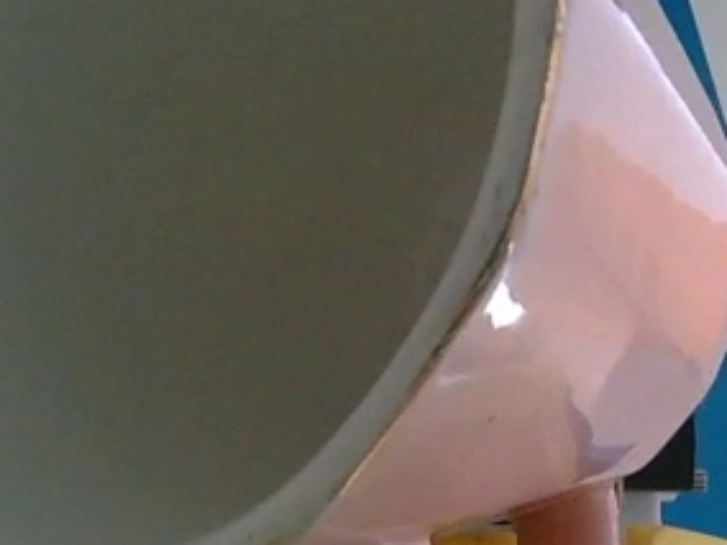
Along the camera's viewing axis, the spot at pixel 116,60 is 9.2 cm out.
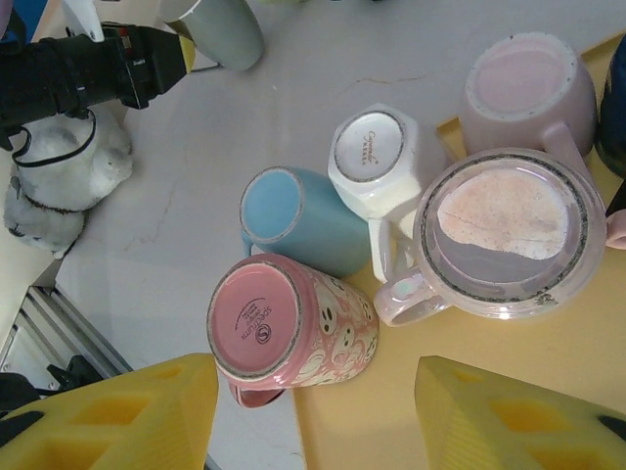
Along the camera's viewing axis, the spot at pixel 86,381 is 50.2 cm out.
